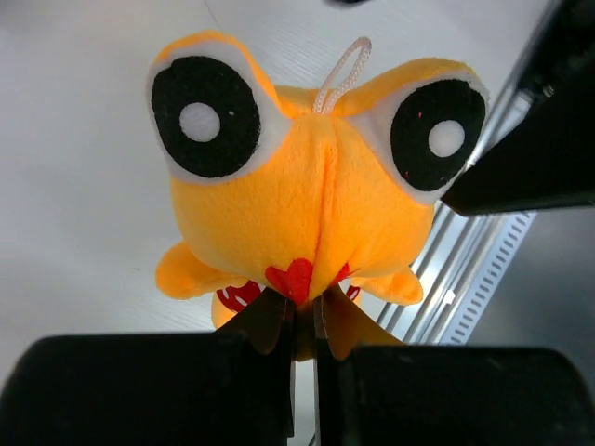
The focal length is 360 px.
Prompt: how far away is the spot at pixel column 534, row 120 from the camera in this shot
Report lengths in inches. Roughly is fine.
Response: 5 in

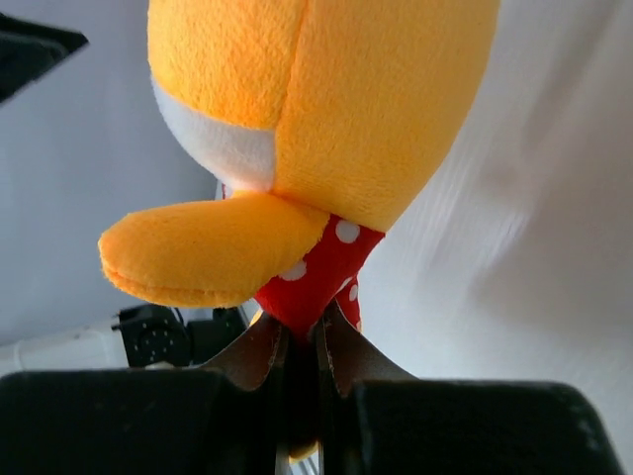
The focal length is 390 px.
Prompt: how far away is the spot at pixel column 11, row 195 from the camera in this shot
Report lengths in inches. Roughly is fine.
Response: 25 in

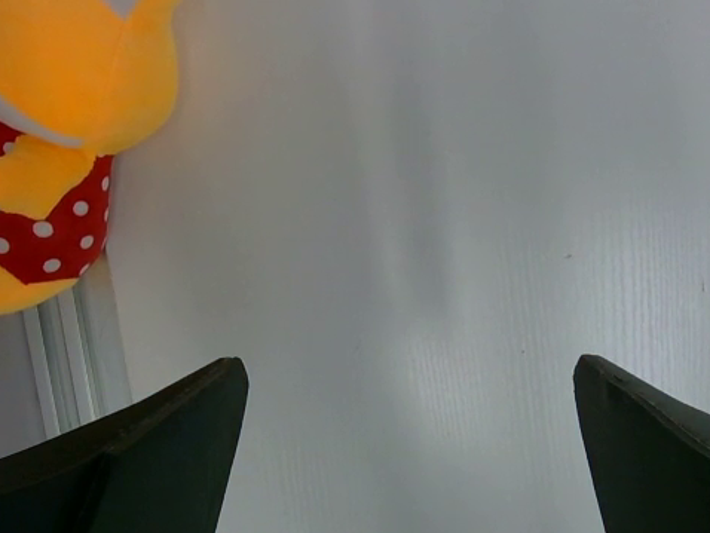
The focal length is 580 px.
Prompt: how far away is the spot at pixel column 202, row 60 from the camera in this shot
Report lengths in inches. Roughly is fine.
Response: 13 in

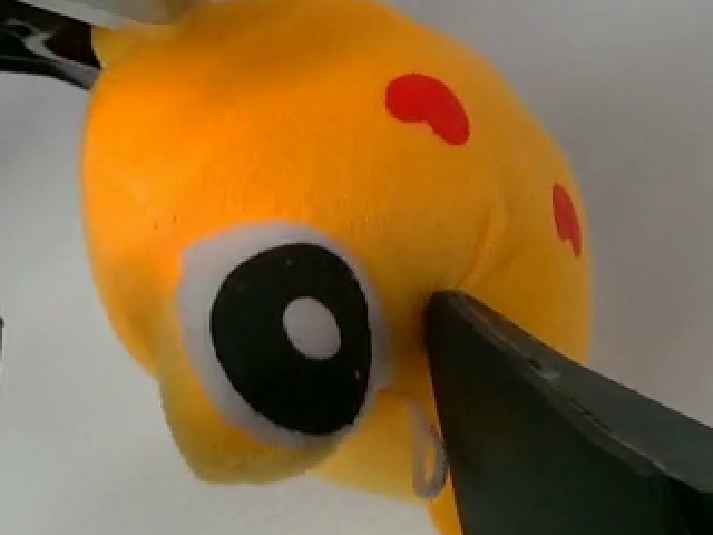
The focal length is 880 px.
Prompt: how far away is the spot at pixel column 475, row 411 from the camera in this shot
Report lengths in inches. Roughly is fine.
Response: 5 in

